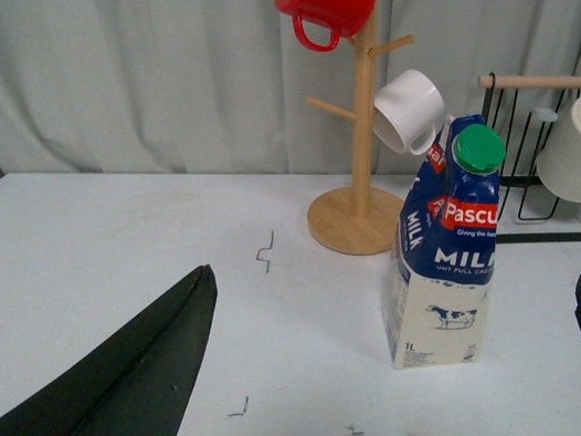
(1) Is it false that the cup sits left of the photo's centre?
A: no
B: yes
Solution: B: yes
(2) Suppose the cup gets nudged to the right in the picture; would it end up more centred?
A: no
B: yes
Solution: A: no
